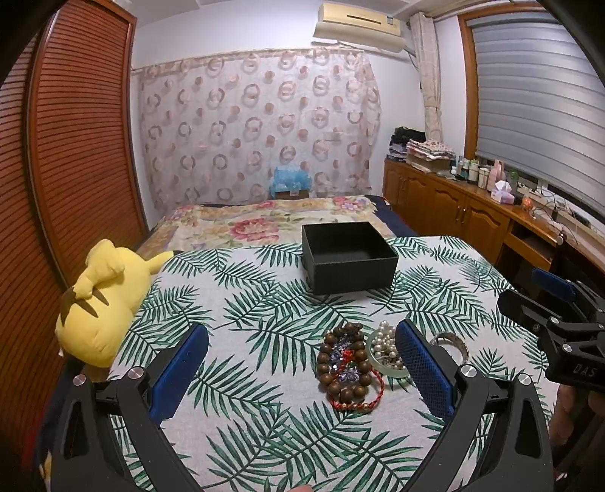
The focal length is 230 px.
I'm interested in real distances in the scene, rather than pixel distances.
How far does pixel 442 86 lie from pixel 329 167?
147.5 centimetres

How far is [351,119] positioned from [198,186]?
1.589 meters

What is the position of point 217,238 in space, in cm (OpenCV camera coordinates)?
(-43.3, -10.0, 112.7)

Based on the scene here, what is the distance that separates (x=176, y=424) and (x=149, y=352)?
11.2 cm

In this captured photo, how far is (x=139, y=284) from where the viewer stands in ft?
1.869

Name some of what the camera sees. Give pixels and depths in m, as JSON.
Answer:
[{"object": "wooden beads", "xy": [344, 363], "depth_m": 0.224}]

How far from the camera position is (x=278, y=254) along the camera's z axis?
437mm

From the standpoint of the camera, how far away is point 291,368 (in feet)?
0.780

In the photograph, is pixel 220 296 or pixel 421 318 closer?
pixel 421 318

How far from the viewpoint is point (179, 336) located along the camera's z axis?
26.7 cm

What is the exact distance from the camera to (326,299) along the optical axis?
0.333 m

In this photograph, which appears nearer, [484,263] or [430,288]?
[430,288]

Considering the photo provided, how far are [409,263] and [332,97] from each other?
202.0 cm

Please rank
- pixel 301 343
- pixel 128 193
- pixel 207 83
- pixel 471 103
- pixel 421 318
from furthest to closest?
1. pixel 207 83
2. pixel 471 103
3. pixel 128 193
4. pixel 421 318
5. pixel 301 343

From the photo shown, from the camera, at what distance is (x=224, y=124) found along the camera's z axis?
1.755 meters

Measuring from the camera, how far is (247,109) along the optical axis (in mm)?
1729

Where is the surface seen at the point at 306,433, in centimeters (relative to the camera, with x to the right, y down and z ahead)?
(0.4, 16.4, 17.2)

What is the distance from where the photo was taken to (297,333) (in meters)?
0.281
